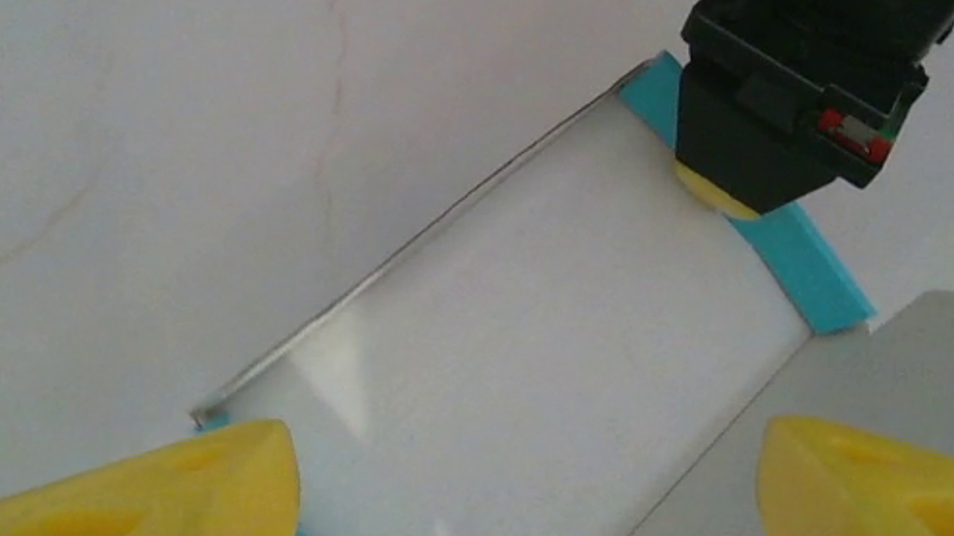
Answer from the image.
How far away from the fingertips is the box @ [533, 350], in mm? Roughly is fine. ~193 mm.
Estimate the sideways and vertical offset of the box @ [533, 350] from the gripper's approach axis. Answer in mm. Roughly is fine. 4 mm right; 110 mm down.
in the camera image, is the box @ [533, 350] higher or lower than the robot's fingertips Higher.
